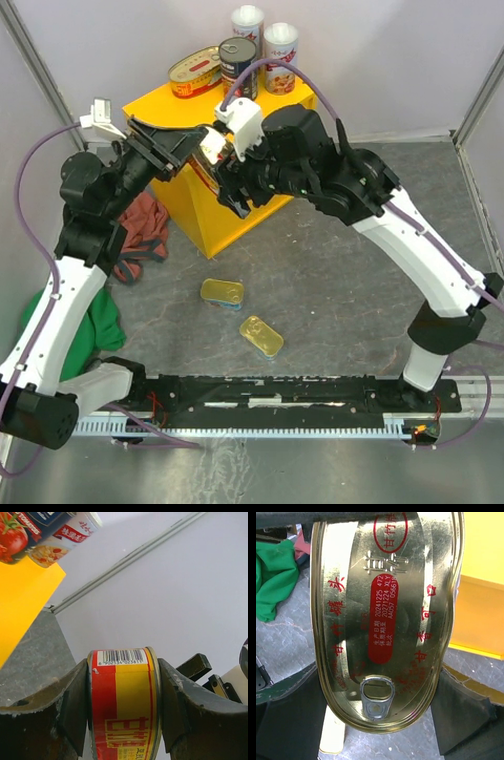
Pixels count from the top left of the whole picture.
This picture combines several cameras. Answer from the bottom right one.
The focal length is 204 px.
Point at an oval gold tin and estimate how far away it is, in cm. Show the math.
Location: (380, 616)
Edges: (312, 622), (453, 622)
Span in the image = 453 - 312 = 141 px
Actual span ~ 7.1 cm
Depth = focal length * actual span / span in the image = 204 * 7.1 / 141 = 10.3 cm
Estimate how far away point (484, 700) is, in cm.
6.9
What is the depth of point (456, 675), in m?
0.103
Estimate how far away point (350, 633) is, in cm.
10.2
